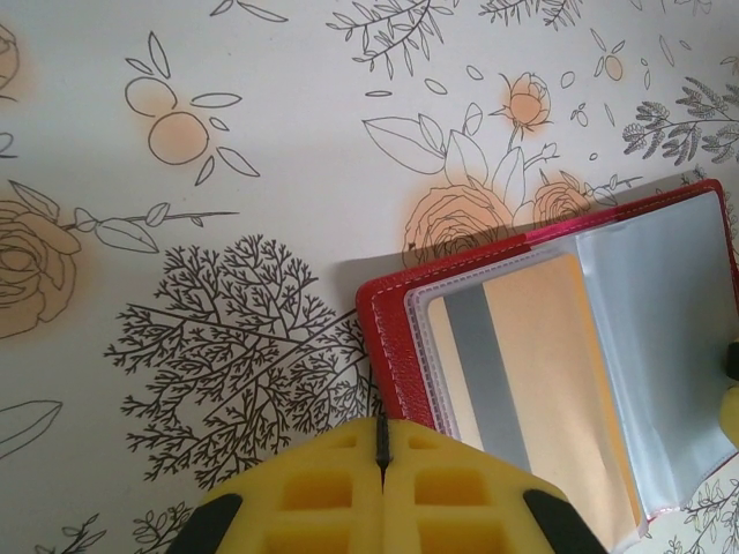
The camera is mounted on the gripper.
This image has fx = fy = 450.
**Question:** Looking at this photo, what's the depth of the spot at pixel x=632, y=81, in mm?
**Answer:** The camera is 166 mm from the spot at pixel x=632, y=81.

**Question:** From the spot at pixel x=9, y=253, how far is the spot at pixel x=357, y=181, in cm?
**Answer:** Around 7.4 cm.

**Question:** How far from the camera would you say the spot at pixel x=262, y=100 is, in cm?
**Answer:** Estimated at 10.6 cm.

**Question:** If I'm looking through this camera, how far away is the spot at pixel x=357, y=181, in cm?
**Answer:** Somewhere near 11.5 cm.

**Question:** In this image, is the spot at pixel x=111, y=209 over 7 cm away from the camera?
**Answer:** yes

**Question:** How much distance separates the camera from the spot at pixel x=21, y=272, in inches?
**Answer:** It's roughly 3.3 in from the lens.

